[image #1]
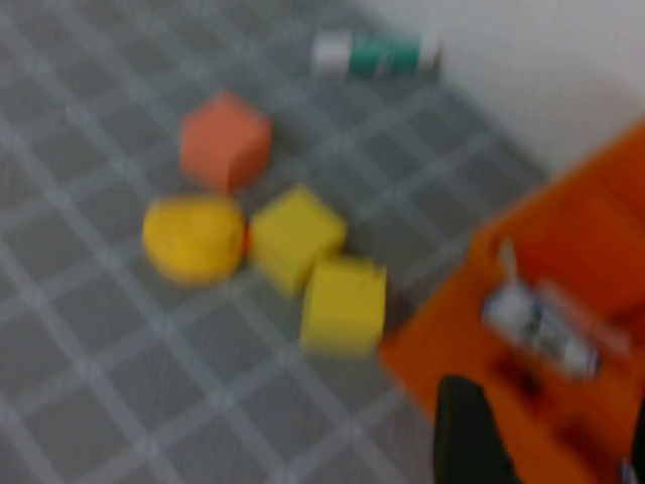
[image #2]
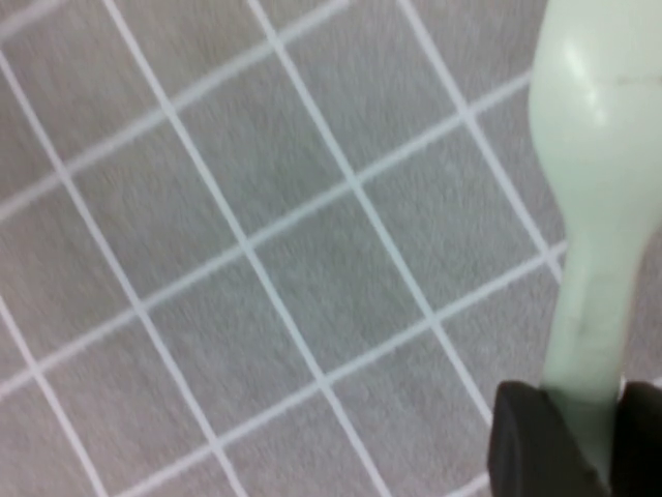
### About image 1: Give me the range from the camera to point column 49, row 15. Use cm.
37.0 centimeters

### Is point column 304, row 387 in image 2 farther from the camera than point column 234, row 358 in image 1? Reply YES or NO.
NO

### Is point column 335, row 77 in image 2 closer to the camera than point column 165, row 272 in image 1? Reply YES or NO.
YES

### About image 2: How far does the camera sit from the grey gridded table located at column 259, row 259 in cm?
20.4 centimeters

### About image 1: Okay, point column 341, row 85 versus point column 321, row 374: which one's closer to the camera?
point column 321, row 374

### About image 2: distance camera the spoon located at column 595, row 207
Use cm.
10.5 centimeters

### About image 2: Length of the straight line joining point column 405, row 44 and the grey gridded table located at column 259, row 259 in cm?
8.2 centimeters

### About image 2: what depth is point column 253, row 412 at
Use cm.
19.9 centimeters

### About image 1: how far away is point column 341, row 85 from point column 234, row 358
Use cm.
19.0 centimeters

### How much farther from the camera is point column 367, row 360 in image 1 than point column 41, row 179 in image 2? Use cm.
9.6 centimeters

